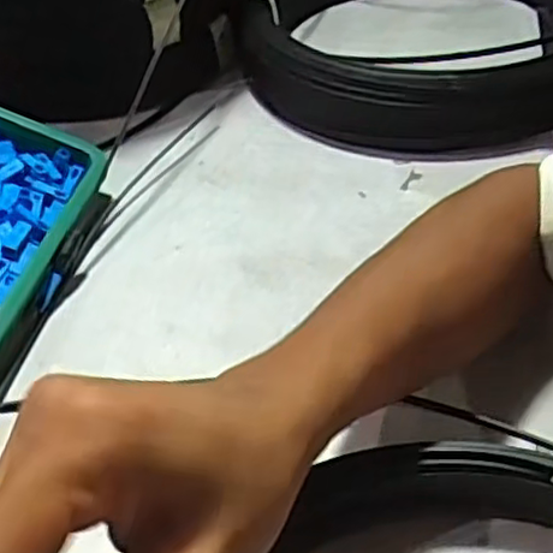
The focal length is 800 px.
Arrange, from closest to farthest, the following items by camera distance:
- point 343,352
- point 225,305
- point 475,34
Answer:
point 343,352
point 225,305
point 475,34

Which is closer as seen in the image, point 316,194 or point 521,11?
point 316,194

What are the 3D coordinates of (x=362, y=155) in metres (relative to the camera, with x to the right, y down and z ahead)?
(0.061, -0.086, 0.570)

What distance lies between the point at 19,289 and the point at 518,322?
0.268m

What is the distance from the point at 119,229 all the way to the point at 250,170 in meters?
0.104

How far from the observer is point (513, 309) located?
38.9 cm

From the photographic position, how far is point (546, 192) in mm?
386

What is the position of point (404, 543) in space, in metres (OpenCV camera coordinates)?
(0.055, 0.115, 0.346)

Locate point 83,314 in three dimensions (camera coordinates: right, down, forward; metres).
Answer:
(-0.113, 0.022, 0.473)

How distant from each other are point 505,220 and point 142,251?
236mm

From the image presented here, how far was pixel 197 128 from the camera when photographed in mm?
602

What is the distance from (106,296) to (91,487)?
28.3 cm

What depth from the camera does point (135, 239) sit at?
0.523 m

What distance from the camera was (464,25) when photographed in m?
0.710

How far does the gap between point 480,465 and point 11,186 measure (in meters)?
0.341

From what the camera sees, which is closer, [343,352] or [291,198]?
[343,352]

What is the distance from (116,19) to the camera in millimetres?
570

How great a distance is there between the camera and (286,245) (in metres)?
0.506

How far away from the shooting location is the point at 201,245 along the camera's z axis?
51.3 cm

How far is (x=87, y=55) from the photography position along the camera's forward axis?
2.009 feet

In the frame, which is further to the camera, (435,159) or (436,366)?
(435,159)

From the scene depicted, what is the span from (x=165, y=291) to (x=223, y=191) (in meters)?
0.100

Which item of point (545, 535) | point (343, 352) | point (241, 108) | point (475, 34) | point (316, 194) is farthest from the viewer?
point (475, 34)
